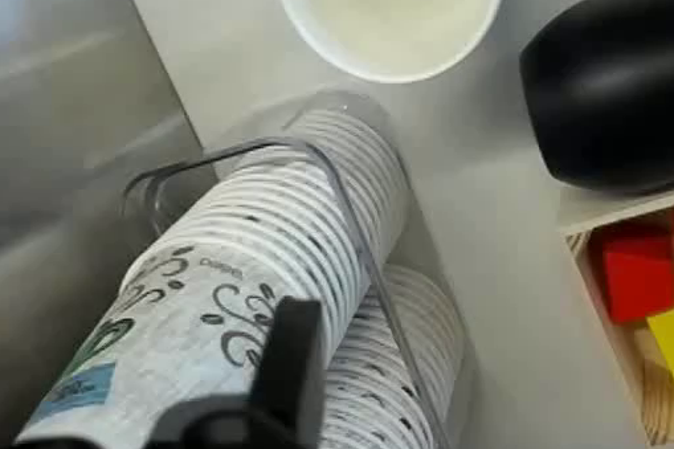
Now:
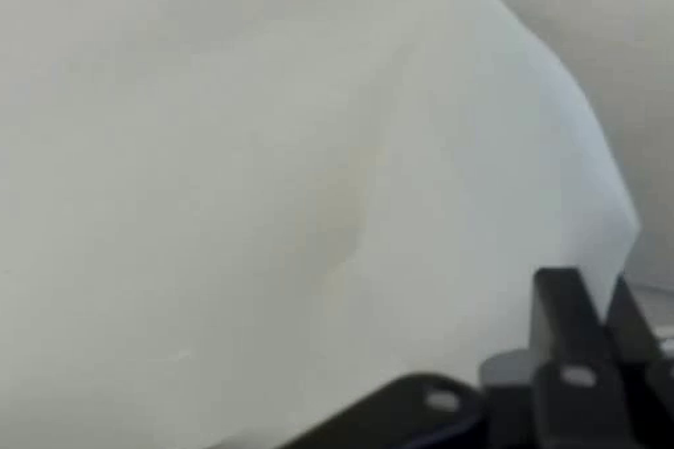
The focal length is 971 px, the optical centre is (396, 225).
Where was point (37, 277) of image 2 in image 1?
out of view
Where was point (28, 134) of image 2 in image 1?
out of view
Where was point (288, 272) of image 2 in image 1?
out of view
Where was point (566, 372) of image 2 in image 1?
on the gripper
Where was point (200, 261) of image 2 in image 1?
out of view
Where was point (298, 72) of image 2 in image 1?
out of view
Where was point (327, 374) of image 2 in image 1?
out of view
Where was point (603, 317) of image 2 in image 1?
on the gripper
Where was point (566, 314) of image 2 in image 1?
on the gripper
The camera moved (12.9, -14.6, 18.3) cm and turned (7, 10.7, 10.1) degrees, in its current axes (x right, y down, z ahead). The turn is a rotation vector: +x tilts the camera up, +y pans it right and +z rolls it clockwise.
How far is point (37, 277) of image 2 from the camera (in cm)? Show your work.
Match in image 1: out of view, so can't triangulate
Estimated depth ~ 27.4 cm
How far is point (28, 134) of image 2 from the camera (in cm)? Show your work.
Match in image 1: out of view, so can't triangulate
Estimated depth ~ 26.0 cm
